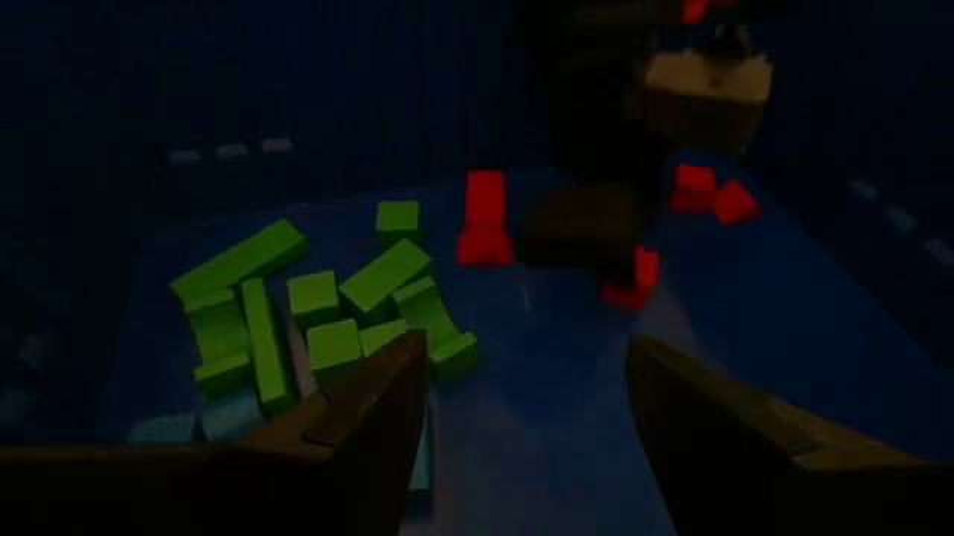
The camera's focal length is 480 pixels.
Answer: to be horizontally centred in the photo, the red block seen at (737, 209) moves left.
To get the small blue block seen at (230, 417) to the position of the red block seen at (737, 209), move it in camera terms 355 mm right, 132 mm up and 138 mm forward.
